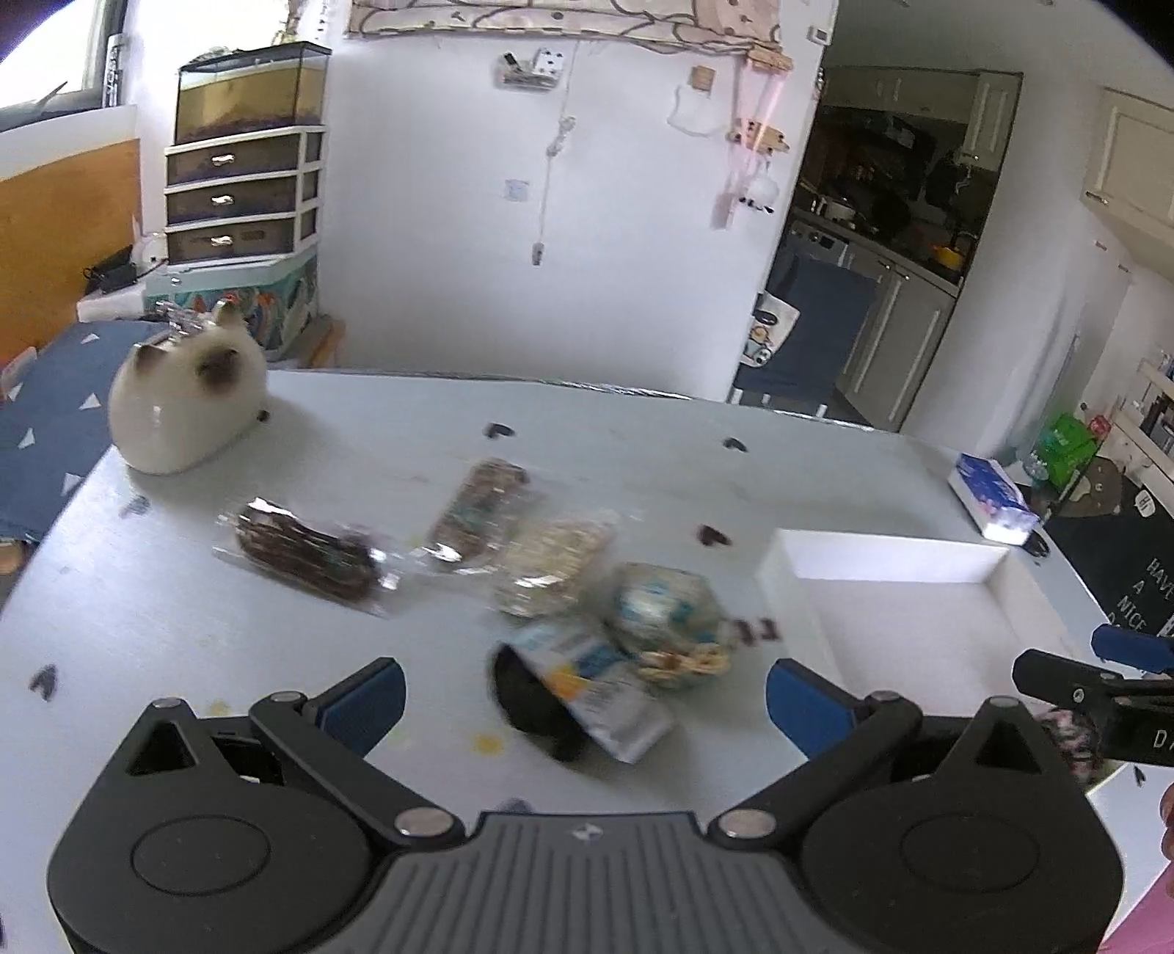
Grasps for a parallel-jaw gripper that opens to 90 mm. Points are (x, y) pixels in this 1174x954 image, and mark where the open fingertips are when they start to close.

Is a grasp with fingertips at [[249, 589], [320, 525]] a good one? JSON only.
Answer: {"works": true}

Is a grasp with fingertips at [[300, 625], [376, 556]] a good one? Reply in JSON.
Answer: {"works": false, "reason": "slips"}

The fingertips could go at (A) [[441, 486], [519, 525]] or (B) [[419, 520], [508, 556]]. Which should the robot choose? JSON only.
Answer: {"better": "A", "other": "slips"}

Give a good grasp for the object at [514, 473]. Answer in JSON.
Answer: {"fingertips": [[448, 493], [511, 516]]}

